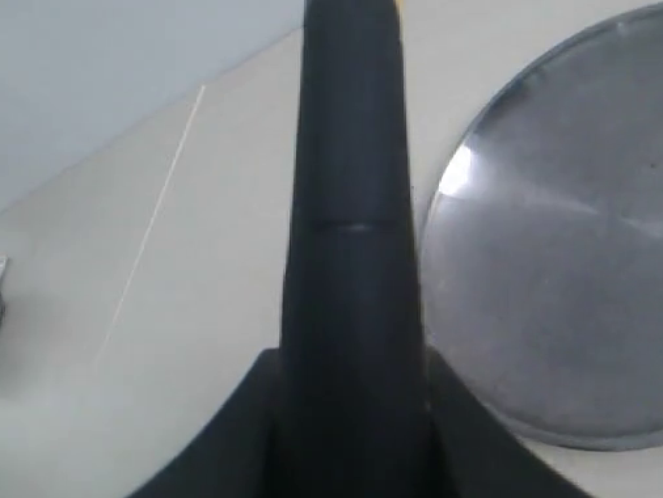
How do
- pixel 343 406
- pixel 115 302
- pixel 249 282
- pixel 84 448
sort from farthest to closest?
1. pixel 115 302
2. pixel 84 448
3. pixel 249 282
4. pixel 343 406

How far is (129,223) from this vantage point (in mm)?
843

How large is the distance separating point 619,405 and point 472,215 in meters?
0.122

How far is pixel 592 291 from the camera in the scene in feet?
0.868

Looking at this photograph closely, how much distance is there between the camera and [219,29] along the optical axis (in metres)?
0.729

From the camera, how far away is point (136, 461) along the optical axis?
55.5 cm

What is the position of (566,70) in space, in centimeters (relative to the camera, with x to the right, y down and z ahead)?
(11.5, -8.7, 31.2)

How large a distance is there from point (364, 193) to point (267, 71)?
62.8 centimetres

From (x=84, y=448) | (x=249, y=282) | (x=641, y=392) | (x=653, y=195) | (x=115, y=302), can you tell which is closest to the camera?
(x=641, y=392)

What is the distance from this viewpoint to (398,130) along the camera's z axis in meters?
0.090

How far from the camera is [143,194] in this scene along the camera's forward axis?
2.766 ft

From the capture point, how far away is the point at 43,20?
79.9 centimetres

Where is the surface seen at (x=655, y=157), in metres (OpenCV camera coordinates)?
(0.134, -0.038, 0.266)

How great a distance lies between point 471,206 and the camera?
1.086 ft

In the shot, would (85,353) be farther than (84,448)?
Yes

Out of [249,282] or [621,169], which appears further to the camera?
[249,282]

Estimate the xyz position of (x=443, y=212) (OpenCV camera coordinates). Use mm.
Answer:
(60, -19, 342)

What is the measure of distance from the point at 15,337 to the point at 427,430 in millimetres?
1120

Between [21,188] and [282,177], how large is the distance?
1.077 meters

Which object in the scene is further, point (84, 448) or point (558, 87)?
point (84, 448)

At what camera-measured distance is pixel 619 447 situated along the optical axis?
22.4 cm

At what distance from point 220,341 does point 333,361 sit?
456mm

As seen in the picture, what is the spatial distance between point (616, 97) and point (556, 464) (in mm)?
162
